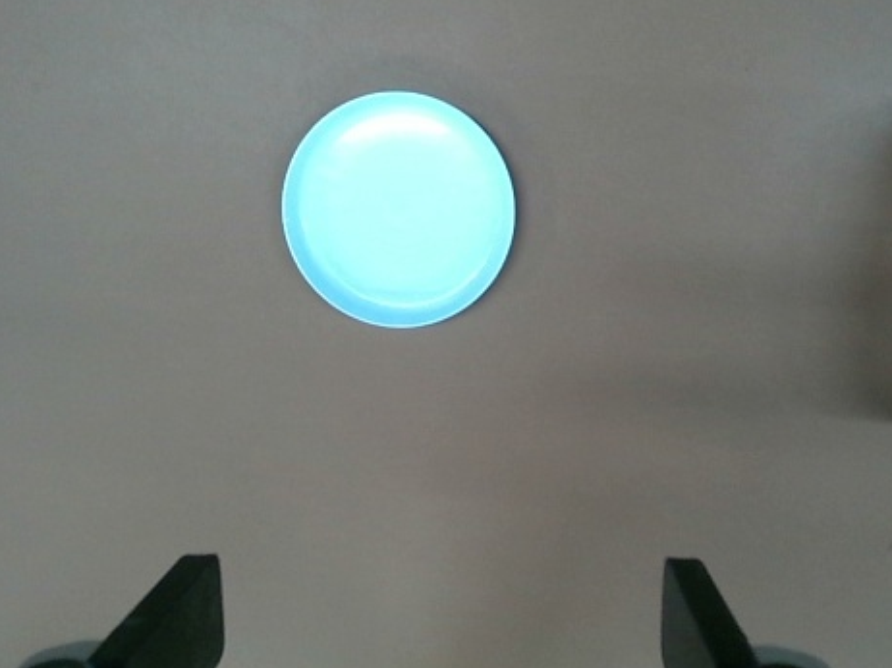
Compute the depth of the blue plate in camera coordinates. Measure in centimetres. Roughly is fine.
Roughly 60 centimeters
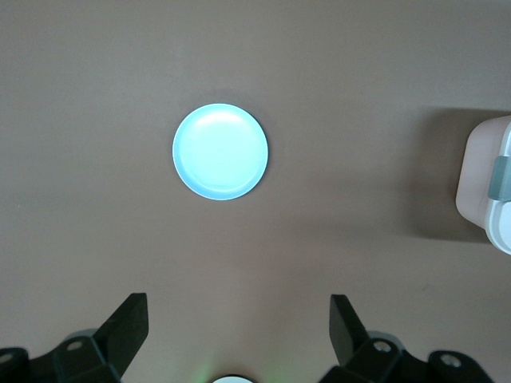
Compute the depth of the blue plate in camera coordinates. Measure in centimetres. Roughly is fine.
Roughly 61 centimeters
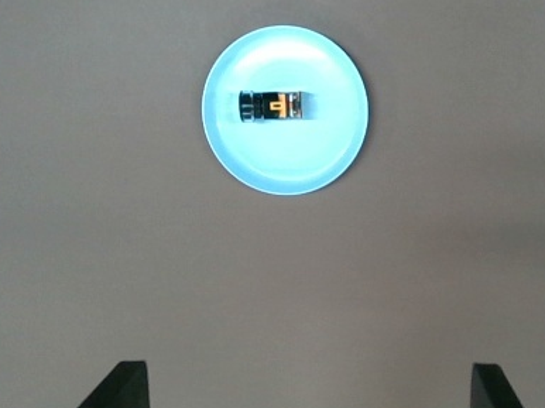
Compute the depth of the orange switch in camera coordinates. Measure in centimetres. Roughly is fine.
Roughly 58 centimeters
